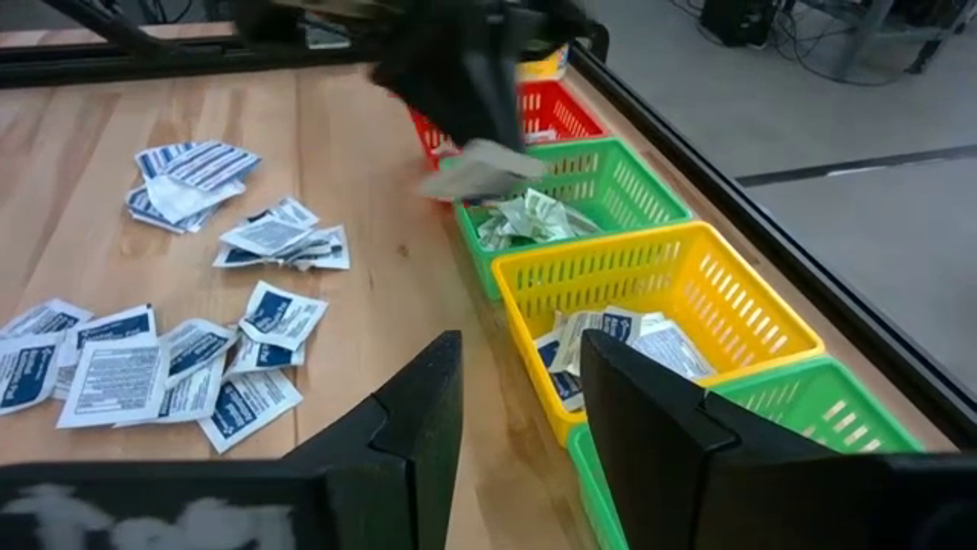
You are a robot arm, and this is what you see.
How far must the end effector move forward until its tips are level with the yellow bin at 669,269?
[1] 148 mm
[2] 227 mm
[2] 227 mm
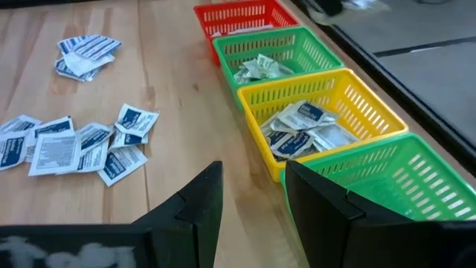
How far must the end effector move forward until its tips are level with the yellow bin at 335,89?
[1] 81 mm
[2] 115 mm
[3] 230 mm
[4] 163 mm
[3] 230 mm
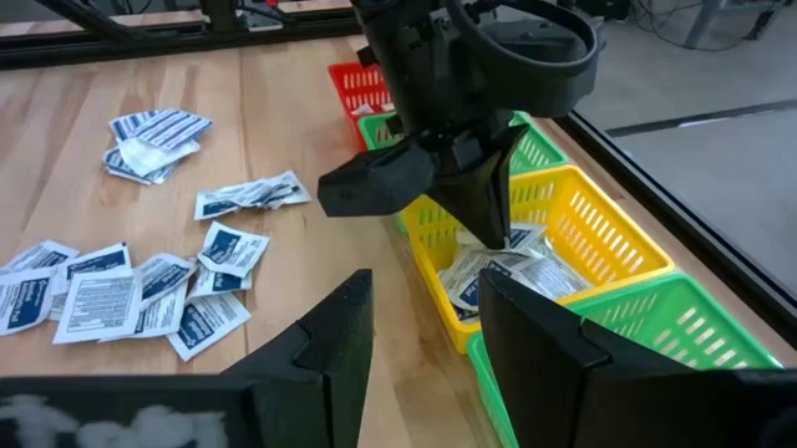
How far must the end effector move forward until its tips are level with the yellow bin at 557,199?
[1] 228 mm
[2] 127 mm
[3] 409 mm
[1] 228 mm
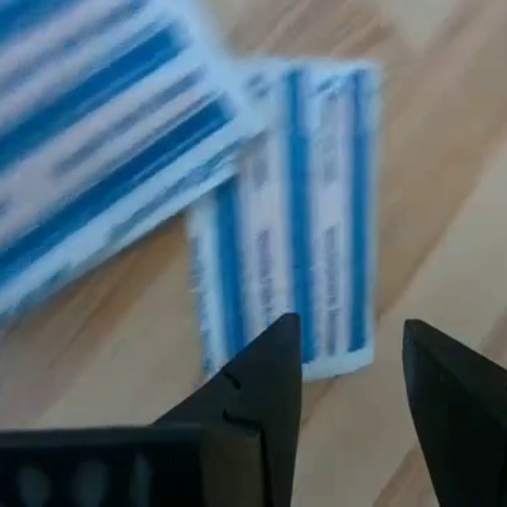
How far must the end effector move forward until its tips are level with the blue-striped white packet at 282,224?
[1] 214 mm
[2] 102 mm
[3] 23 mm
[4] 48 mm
[3] 23 mm
